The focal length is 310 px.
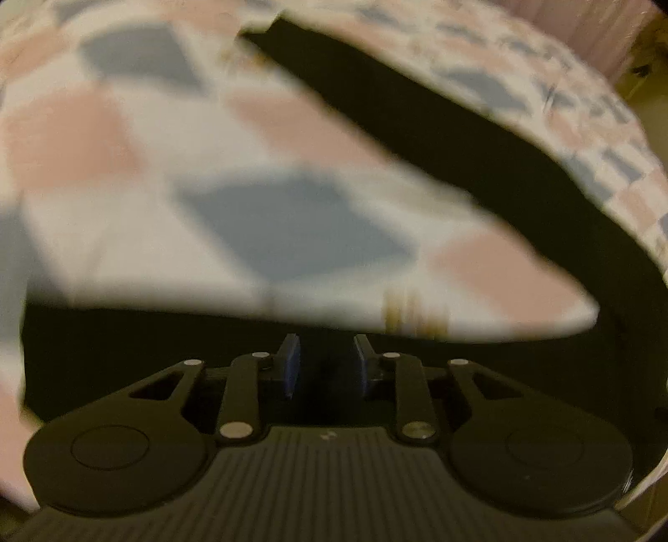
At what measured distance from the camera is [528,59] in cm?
54.7

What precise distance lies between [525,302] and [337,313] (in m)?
0.199

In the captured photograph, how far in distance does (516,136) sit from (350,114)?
26.5cm

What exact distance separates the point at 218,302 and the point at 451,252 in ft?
0.694

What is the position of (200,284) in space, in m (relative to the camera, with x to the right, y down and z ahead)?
(-0.092, 0.012, 0.209)

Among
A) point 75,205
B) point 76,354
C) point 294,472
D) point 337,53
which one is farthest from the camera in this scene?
point 337,53

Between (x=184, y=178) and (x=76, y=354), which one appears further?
(x=184, y=178)

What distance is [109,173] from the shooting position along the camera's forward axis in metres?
0.204

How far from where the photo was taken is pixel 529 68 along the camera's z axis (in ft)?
1.705

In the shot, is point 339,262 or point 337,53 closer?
point 339,262

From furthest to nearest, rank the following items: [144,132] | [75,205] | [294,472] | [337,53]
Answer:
[337,53] > [144,132] > [75,205] > [294,472]

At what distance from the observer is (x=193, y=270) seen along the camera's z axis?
0.696ft

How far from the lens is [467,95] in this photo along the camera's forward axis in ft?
1.348

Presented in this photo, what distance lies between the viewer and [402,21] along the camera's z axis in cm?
47.4

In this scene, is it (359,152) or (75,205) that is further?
(359,152)

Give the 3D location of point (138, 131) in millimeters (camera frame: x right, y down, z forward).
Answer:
(-171, -122, 223)

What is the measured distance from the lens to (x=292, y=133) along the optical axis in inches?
11.72

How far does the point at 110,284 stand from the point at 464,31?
81.8cm

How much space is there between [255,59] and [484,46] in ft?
1.781

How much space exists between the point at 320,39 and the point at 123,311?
42.2 cm

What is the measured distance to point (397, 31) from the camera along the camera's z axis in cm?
45.0

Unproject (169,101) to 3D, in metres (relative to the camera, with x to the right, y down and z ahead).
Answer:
(-0.157, -0.163, 0.246)

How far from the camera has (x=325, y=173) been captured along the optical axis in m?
0.283
